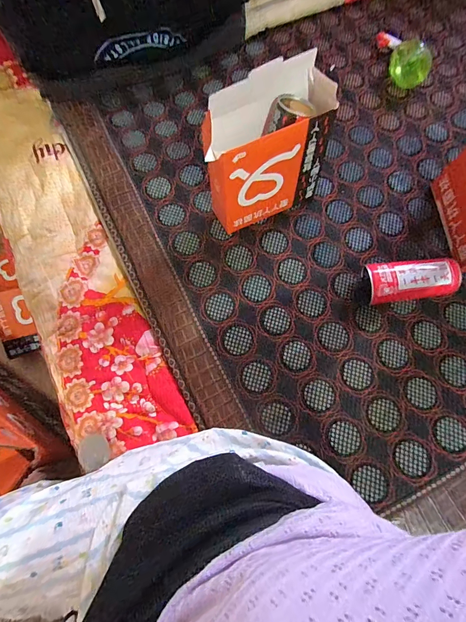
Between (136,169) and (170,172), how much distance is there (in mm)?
73

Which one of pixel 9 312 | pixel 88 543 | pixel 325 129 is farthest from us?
pixel 9 312

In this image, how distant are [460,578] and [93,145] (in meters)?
0.86

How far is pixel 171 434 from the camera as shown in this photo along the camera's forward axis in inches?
21.60

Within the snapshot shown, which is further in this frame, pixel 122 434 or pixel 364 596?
pixel 122 434

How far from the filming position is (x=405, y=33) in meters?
0.82

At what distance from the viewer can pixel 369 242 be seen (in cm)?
65.0

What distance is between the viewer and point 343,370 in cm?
56.6

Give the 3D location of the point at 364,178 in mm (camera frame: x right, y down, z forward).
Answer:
(274, -276, 686)

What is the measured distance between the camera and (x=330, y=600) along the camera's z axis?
19.2 cm

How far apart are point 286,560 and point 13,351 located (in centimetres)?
101.6

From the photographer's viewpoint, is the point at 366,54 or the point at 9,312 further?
the point at 9,312

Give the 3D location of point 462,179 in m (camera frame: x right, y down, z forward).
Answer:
(0.417, -0.239, 0.596)

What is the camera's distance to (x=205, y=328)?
0.58 metres

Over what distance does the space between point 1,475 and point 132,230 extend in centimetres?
50.3

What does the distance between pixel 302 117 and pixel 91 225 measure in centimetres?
45.0

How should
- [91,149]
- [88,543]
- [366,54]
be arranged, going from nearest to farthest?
[88,543] → [91,149] → [366,54]

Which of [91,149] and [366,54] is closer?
[91,149]

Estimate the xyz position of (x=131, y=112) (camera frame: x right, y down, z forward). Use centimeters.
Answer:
(-23.1, -45.1, 74.4)

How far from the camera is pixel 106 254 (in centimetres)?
66.3

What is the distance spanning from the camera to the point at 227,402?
55.4 centimetres

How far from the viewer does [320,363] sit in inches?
22.51

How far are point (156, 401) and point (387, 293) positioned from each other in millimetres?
440
